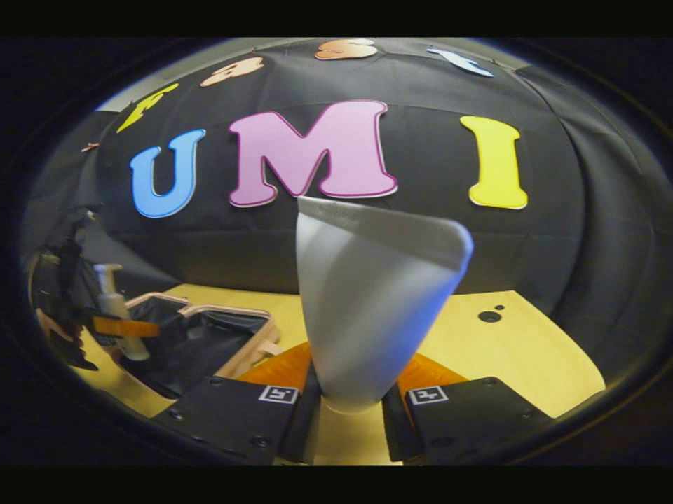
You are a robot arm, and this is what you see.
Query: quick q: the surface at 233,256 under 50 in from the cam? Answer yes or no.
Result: Yes.
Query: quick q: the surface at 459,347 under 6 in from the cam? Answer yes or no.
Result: No.
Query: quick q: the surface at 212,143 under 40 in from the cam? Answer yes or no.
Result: Yes.
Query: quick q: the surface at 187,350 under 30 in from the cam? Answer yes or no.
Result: Yes.
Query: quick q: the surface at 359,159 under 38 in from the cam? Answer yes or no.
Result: Yes.
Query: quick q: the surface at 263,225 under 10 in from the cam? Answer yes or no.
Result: No.
